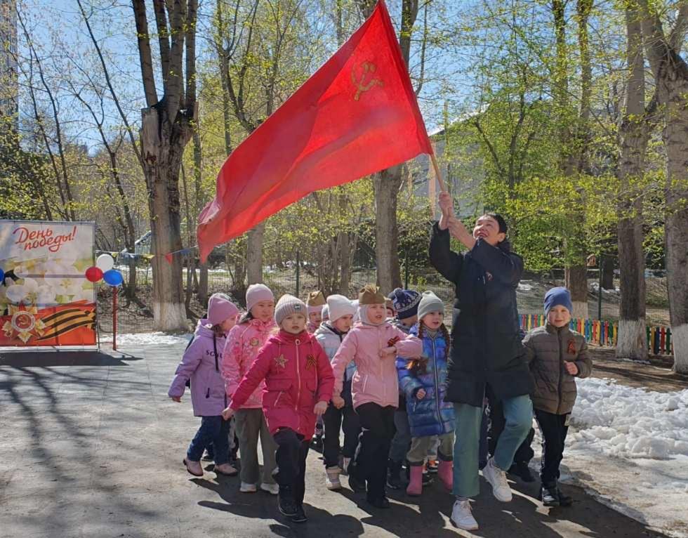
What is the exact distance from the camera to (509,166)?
17328 mm

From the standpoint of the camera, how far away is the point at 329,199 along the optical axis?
25297 millimetres

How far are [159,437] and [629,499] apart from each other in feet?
14.1

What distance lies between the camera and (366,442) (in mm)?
5309

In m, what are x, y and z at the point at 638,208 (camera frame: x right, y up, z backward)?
(5.33, 1.10, -13.28)

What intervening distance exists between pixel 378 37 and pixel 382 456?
10.0 feet

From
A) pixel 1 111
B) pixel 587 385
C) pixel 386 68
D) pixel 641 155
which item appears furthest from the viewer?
pixel 1 111

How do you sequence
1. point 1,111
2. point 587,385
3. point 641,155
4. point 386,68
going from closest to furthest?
point 386,68 < point 587,385 < point 641,155 < point 1,111

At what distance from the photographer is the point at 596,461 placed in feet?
21.5

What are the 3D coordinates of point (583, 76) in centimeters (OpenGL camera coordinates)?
(497, 400, -1522)

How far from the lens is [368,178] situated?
24.0m

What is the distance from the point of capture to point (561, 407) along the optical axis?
539 cm

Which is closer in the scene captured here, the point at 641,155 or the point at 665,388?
the point at 665,388

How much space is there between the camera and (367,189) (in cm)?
2442

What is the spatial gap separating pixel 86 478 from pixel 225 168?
2628mm

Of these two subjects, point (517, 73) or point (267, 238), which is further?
point (267, 238)

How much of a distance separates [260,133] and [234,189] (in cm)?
46

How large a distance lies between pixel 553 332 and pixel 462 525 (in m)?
1.62

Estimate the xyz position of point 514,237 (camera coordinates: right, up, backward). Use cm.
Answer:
(400, 75, -1716)

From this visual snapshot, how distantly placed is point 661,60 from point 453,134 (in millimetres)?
8215

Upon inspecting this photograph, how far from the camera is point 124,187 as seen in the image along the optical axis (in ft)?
104

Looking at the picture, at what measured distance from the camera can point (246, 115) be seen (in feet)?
77.8

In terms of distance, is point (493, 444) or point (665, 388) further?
point (665, 388)
